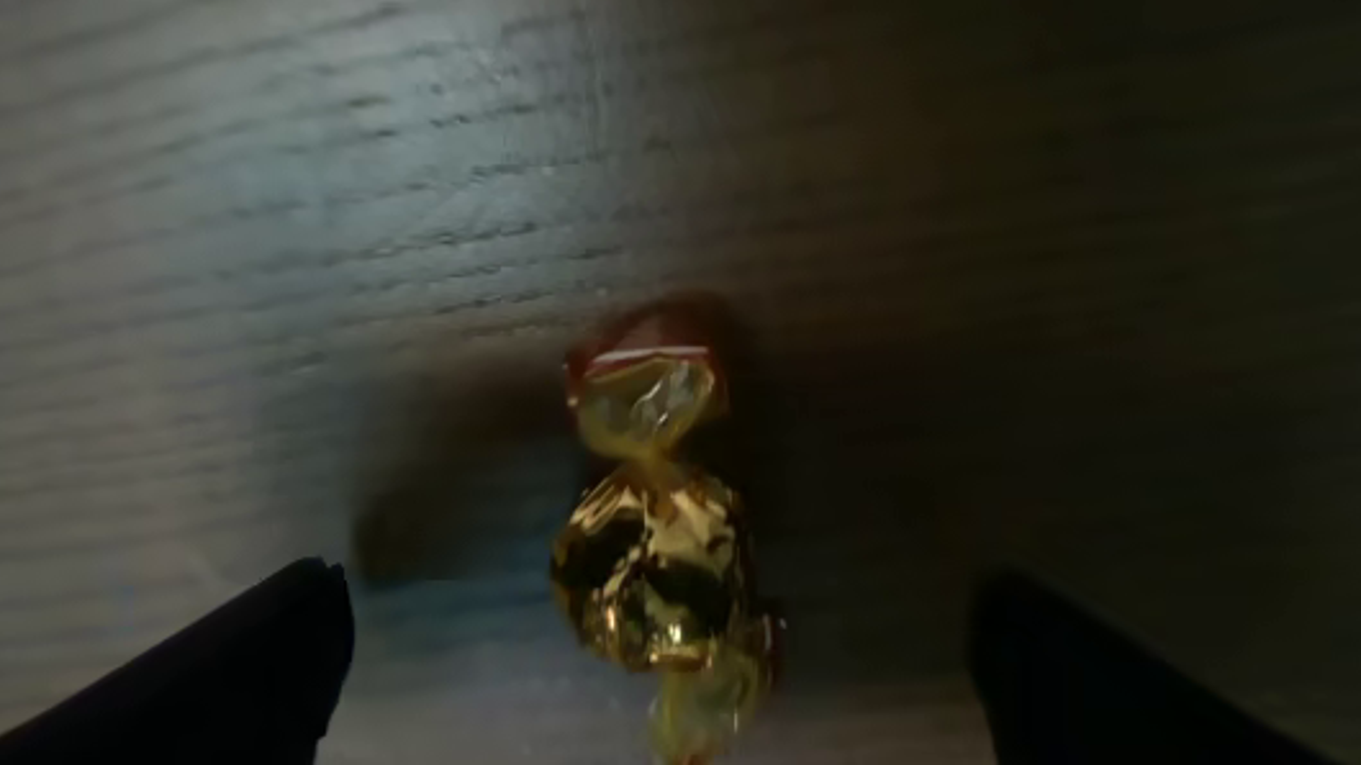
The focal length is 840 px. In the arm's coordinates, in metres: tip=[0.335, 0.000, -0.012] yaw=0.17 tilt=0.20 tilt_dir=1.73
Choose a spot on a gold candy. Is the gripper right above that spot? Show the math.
Gold candy: at (653, 535)
Where the gripper would land: (670, 569)
Error right in the picture ≈ -0.002 m
Error up in the picture ≈ 0.012 m
Picture right, in the arm's axes = (cos(yaw), sin(yaw)) = (cos(0.17), sin(0.17)) = (0.986, 0.169)
Picture up, in the arm's axes = (-sin(yaw), cos(yaw)) = (-0.169, 0.986)
Move = error right · picture right + error up · picture up = -0.002 · (0.986, 0.169) + 0.012 · (-0.169, 0.986) = (-0.004, 0.011) m
Goal = tip + move = (0.335, 0.000) + (-0.004, 0.011) = (0.331, 0.011) m
Distance to move = √((-0.004)² + 0.011²) = 0.012 m
Lined up (within 0.02 m)? 0.012 < 0.02, so yes
